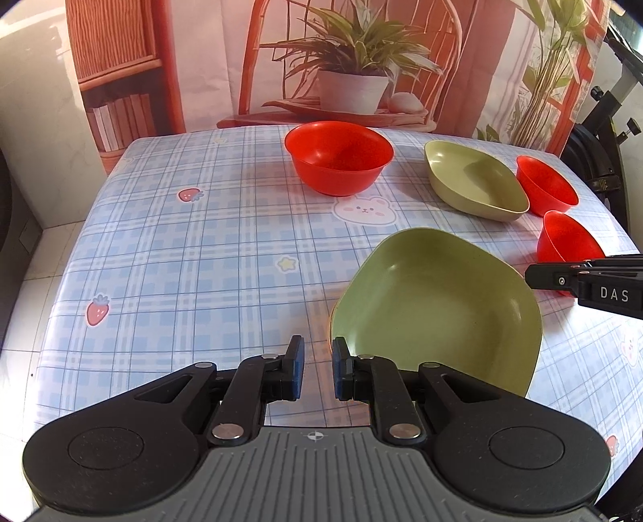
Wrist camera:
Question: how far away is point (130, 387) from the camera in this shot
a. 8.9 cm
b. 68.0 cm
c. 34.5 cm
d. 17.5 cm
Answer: d

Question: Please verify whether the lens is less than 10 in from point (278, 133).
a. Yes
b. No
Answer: b

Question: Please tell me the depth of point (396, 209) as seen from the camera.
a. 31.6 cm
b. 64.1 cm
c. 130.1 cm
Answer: a

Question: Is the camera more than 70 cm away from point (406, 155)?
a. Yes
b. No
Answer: b

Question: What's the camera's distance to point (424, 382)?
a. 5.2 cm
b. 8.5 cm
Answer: b

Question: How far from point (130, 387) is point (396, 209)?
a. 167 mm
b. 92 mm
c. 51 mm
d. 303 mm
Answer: d

